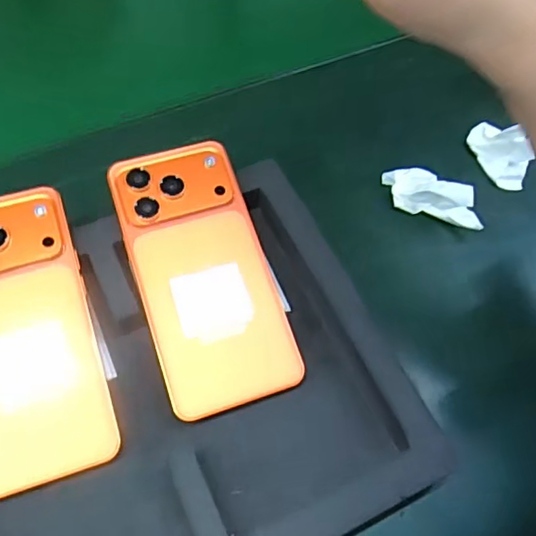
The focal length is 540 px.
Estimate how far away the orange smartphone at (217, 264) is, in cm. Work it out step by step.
Opposite edges: (168, 149), (242, 403)
True size across the view ≈ 15.7 cm
Size in pixels = √((242 − 168)² + (403 − 149)²) = 265 px
Distance = focal length × true size ÷ size in pixels = 540 × 15.7 ÷ 265 = 32.0 cm
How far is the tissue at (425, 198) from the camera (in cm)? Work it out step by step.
Opposite edges: (381, 182), (474, 206)
True size across the view ≈ 6.6 cm
Size in pixels = √((474 − 381)² + (206 − 182)²) = 96 px
Distance = focal length × true size ÷ size in pixels = 540 × 6.6 ÷ 96 = 37.1 cm
